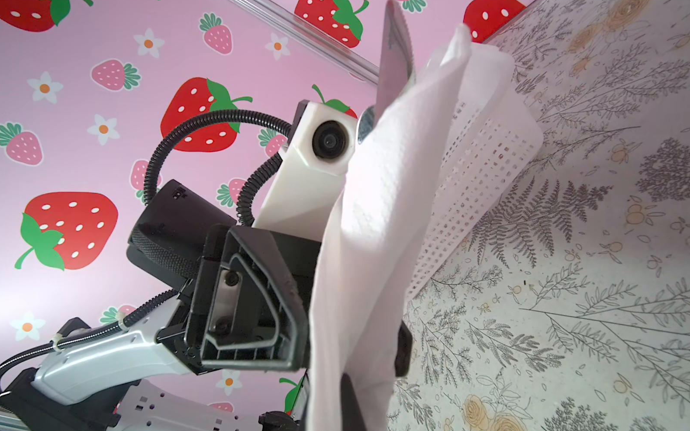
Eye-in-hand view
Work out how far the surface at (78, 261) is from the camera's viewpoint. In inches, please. 24.6 inches, roughly.
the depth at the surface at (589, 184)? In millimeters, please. Approximately 278 millimeters.
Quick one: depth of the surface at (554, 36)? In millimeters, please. Depth: 398 millimeters.
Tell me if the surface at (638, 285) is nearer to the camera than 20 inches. Yep.
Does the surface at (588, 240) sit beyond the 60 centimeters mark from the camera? Nope.
